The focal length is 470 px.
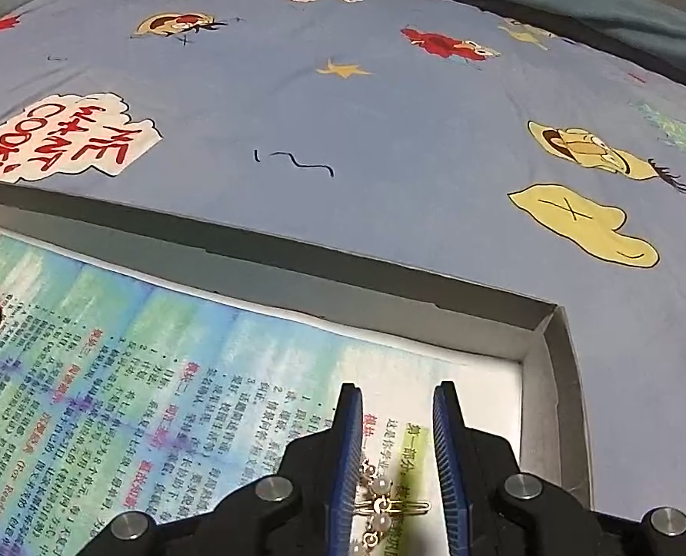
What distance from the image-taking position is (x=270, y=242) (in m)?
0.170

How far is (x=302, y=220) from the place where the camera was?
23.6 centimetres

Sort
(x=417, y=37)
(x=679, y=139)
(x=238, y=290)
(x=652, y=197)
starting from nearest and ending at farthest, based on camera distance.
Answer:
(x=238, y=290) < (x=652, y=197) < (x=679, y=139) < (x=417, y=37)

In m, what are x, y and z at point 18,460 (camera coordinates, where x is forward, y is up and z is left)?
(0.127, -0.061, 0.114)

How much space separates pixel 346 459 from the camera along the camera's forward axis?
0.273 feet

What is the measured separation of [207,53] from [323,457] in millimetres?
445

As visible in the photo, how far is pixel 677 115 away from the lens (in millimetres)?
520

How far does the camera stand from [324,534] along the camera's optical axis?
0.065 m

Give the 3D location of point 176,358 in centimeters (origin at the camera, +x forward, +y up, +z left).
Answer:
(16.6, -2.9, 6.2)

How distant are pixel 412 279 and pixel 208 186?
5.63 inches

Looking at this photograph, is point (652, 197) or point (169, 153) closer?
point (169, 153)

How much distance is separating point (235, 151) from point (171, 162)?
0.133 feet

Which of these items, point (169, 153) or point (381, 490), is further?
point (169, 153)

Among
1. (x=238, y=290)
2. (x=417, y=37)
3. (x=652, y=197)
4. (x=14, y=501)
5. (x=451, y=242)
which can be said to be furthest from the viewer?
(x=417, y=37)

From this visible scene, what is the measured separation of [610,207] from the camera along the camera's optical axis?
0.937 feet

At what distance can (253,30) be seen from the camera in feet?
1.606

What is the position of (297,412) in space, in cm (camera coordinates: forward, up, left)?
(15.5, -4.5, 1.6)

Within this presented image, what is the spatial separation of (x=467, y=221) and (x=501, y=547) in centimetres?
20.7

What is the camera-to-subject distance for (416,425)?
0.502 ft

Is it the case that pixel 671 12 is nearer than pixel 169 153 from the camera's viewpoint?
No

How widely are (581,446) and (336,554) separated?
0.281ft

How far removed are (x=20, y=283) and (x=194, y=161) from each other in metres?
0.128

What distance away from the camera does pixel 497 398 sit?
0.530 ft
